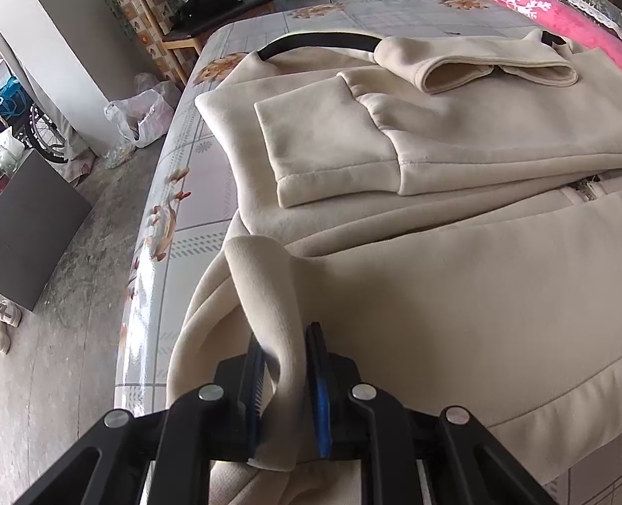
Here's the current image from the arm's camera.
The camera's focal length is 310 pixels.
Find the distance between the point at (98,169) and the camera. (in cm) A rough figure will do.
124 cm
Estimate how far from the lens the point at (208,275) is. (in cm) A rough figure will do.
14 cm
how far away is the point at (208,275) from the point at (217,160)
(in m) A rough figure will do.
0.11 m
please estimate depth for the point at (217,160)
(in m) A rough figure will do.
0.22 m
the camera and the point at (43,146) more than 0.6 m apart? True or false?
True
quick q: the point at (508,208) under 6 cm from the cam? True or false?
False
